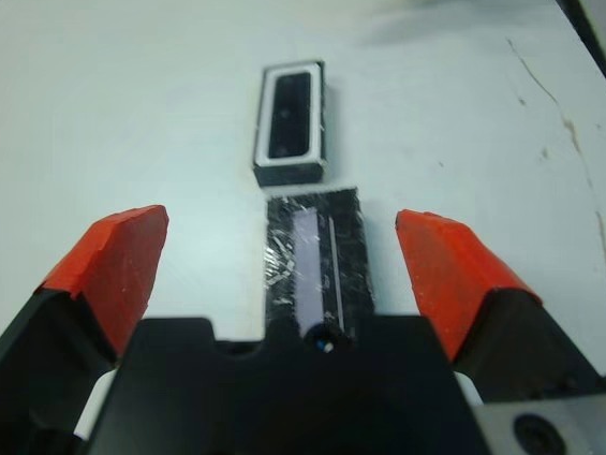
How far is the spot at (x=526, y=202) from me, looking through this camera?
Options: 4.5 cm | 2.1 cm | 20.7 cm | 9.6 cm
20.7 cm
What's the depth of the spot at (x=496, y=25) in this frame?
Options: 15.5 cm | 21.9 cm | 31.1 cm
31.1 cm
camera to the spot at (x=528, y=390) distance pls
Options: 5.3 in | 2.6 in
2.6 in
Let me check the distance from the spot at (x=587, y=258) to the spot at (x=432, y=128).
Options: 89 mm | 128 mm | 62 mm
128 mm
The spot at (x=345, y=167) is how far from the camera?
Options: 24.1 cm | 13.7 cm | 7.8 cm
24.1 cm
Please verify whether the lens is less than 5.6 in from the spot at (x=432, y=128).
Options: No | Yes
No
